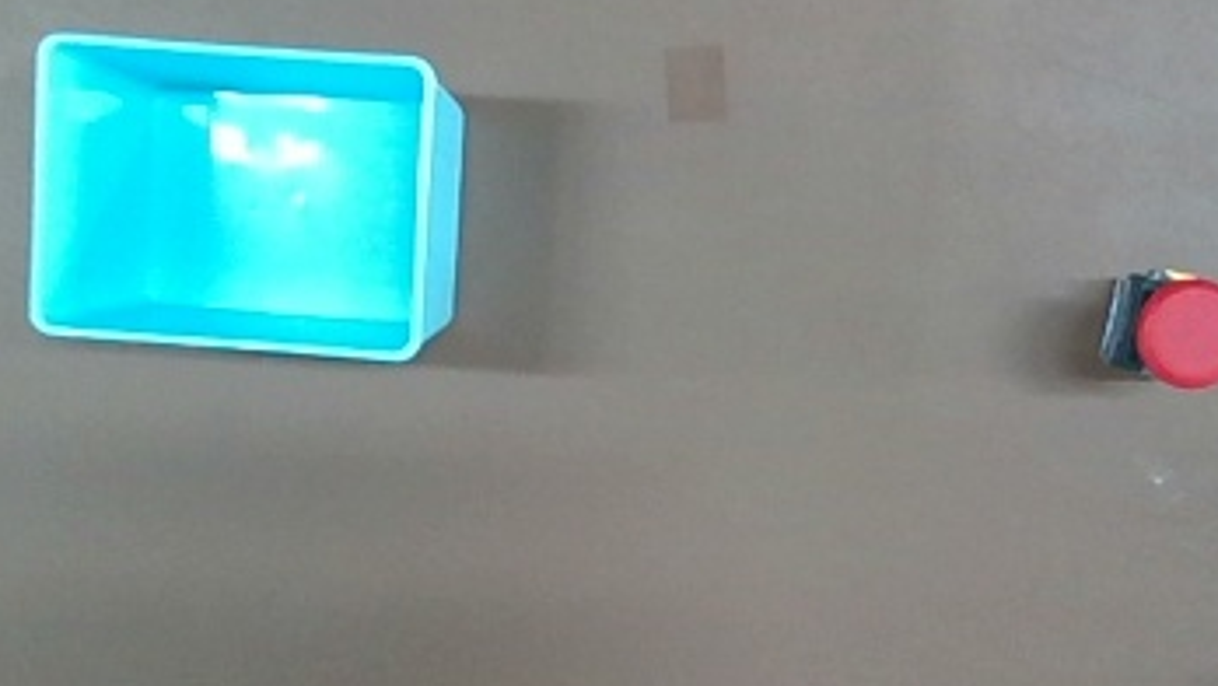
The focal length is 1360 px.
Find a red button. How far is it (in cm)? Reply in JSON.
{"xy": [1191, 334], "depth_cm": 47.0}
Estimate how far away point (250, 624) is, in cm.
56.7
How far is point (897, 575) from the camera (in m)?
0.559
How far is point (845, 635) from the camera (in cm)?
56.1
